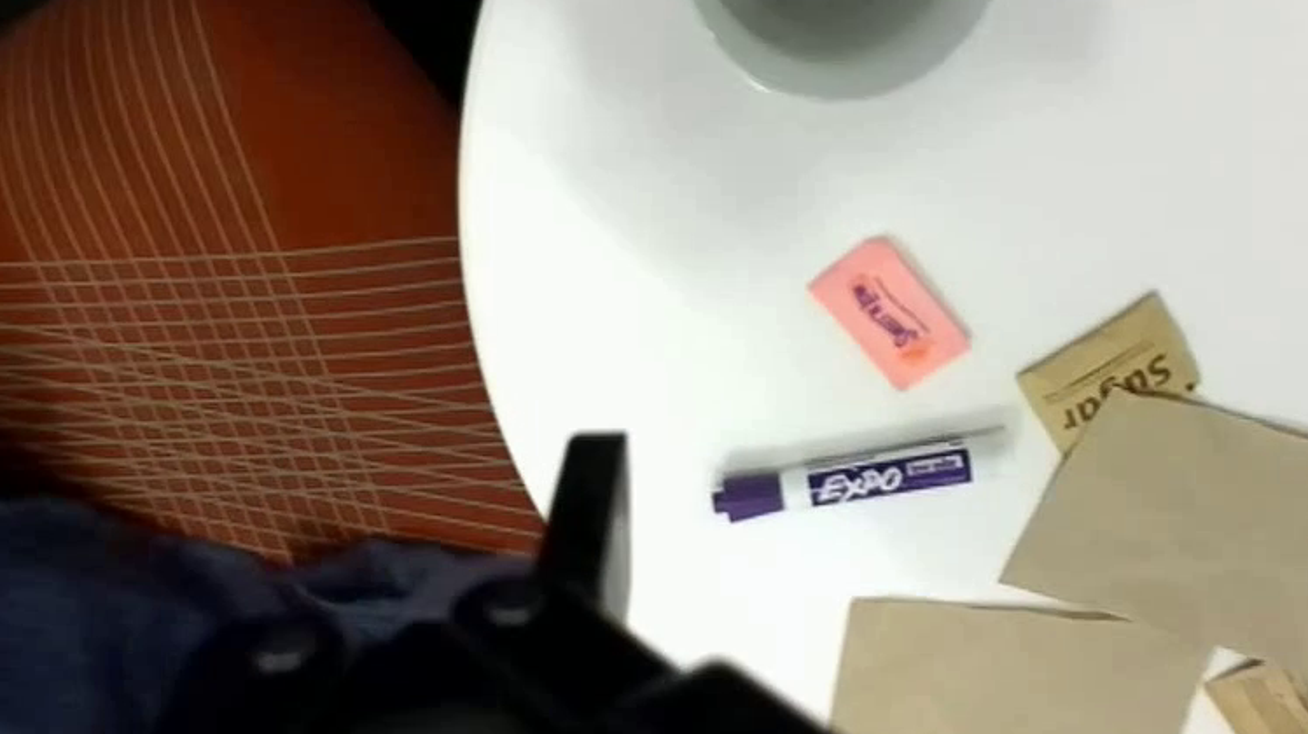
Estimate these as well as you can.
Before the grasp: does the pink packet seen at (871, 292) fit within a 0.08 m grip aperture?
Yes
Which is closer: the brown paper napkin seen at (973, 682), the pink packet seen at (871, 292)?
pink packet
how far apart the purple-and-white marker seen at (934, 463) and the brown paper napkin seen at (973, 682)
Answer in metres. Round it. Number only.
0.13
